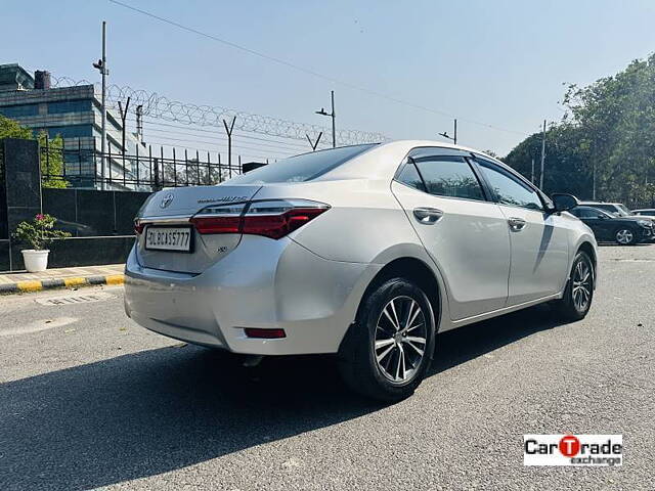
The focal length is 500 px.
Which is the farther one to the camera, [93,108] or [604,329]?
[93,108]

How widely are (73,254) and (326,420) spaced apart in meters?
9.04

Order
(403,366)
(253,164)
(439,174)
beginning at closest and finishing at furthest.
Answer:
(403,366)
(439,174)
(253,164)

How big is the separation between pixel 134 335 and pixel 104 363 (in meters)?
0.93

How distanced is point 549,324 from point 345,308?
121 inches

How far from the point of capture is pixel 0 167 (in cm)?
950

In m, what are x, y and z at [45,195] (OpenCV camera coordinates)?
(-5.61, -0.99, 9.95)

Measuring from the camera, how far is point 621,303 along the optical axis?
19.8ft

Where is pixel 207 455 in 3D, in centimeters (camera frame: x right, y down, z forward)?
(-57, 99, 236)

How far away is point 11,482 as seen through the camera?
215 cm

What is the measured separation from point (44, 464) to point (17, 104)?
6588cm

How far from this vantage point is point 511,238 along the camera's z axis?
388 cm

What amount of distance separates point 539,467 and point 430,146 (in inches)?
87.6

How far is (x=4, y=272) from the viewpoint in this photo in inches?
360

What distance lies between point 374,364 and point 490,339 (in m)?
2.00

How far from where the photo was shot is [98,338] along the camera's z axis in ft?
15.4

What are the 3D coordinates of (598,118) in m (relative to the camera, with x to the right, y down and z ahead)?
(17.43, -8.20, 32.19)

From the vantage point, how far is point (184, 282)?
267 centimetres

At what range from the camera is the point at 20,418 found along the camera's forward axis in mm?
2836

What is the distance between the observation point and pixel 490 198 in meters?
3.88

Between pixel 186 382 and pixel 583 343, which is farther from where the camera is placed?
pixel 583 343

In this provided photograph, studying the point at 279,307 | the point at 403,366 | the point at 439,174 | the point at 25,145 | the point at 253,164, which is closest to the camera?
the point at 279,307

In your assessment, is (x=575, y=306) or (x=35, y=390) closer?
(x=35, y=390)
